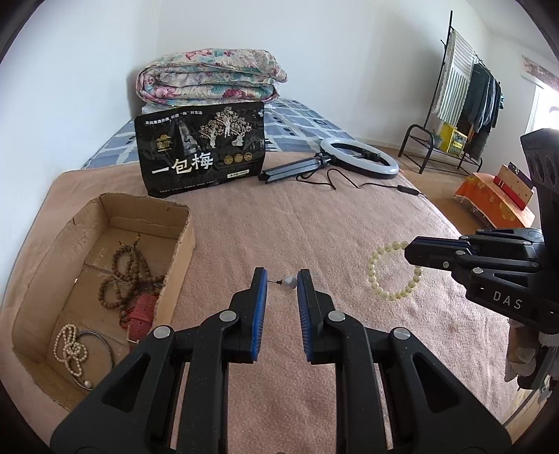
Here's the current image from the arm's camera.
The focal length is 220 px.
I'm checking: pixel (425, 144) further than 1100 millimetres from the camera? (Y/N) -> Y
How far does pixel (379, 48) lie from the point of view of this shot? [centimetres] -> I'd estimate 122.9 centimetres.
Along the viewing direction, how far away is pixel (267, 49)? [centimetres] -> Pixel (267, 49) sits about 112.3 centimetres away.
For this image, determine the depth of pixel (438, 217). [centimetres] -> Roughly 43.1 centimetres.
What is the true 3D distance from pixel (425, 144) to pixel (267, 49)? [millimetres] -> I get 1487 millimetres.
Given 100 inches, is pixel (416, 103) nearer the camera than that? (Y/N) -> Y
